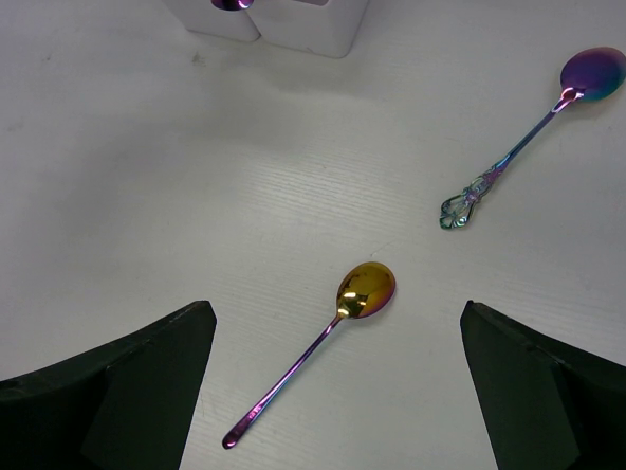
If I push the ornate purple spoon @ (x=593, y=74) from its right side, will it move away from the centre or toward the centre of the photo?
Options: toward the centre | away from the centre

toward the centre

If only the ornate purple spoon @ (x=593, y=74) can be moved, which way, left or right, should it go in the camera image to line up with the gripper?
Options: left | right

left

